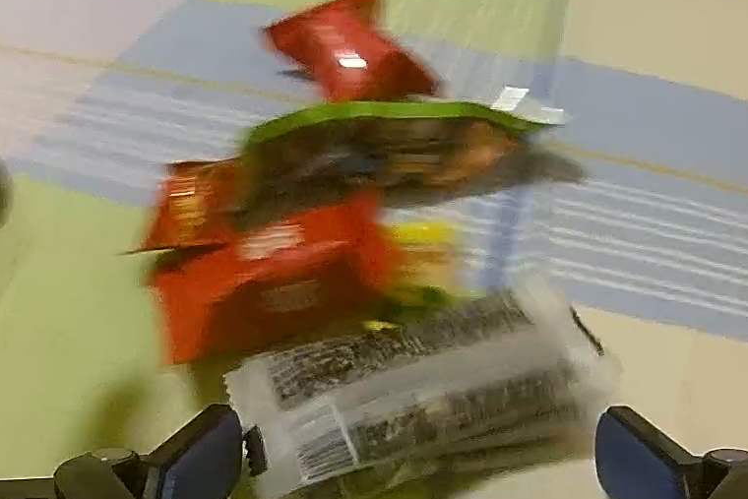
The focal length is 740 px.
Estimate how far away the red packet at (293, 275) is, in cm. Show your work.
Real size ≈ 6.0 cm
Edges: (165, 320), (390, 243)
Size in pixels = √((390 - 165)² + (320 - 243)²) = 238 px
Distance from the camera = focal length · real size / size in pixels = 740 · 6.0 / 238 = 18.7 cm
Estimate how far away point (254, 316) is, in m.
0.173
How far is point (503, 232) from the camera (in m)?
0.227
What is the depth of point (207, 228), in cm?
19.9
